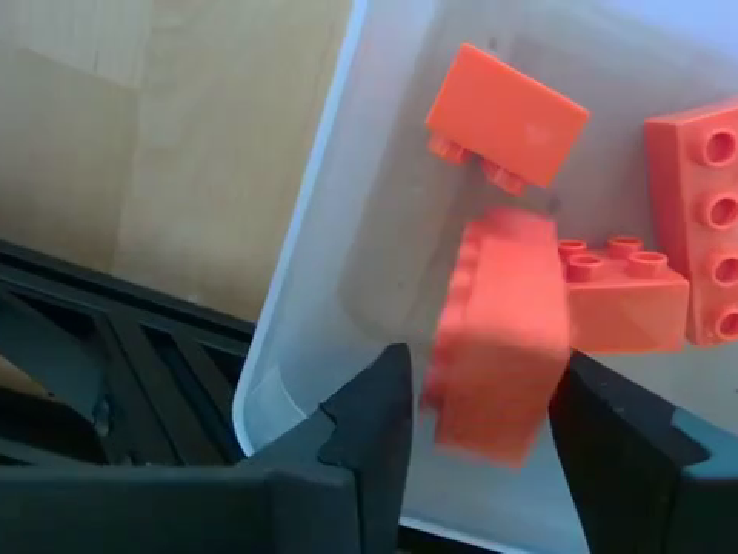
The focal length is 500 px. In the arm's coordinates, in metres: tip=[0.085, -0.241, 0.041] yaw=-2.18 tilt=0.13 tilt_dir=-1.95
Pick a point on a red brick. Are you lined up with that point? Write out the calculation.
Red brick: at (498, 354)
Where the gripper would land: (473, 368)
Error right in the image ≈ -0.001 m
Error up in the image ≈ 0.013 m
Image right, in the arm's axes = (cos(yaw), sin(yaw)) = (cos(-2.18), sin(-2.18)) = (-0.572, -0.820)
Image up, in the arm's axes = (-sin(yaw), cos(yaw)) = (0.820, -0.572)
Move = error right · image right + error up · image up = -0.001 · (-0.572, -0.820) + 0.013 · (0.820, -0.572) = (0.011, -0.007) m
Target = tip + move = (0.085, -0.241) + (0.011, -0.007) = (0.096, -0.248) m
Length of the move = √(0.011² + (-0.007)²) = 0.013 m
Lined up (within 0.02 m)? 0.013 < 0.02, so yes
